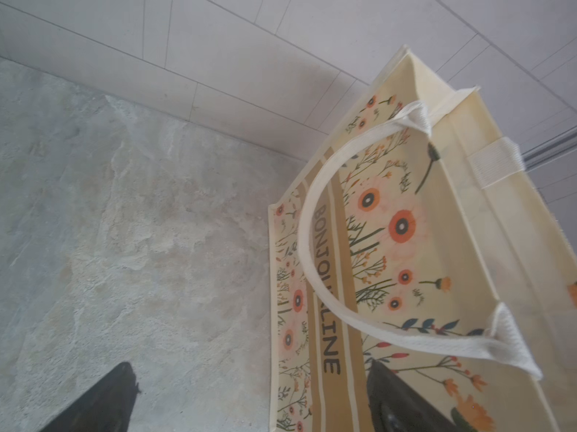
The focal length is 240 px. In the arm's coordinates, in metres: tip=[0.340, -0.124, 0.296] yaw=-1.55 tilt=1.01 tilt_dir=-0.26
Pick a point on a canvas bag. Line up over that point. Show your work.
Canvas bag: at (402, 284)
Going straight down, the gripper lands at: (165, 366)
Offset right in the picture ≈ 0.155 m
Offset up in the picture ≈ 0.058 m
Picture right, in the arm's axes = (cos(yaw), sin(yaw)) = (cos(-1.55), sin(-1.55)) = (0.021, -1.000)
Picture up, in the arm's axes = (-sin(yaw), cos(yaw)) = (1.000, 0.021)
Move = offset right · picture right + offset up · picture up = 0.155 · (0.021, -1.000) + 0.058 · (1.000, 0.021) = (0.061, -0.154) m
Goal = tip + move = (0.340, -0.124) + (0.061, -0.154) = (0.401, -0.278) m
Distance to move = √(0.061² + (-0.154)²) = 0.166 m
Already lined up (within 0.02 m)? 0.166 ≥ 0.02, so no
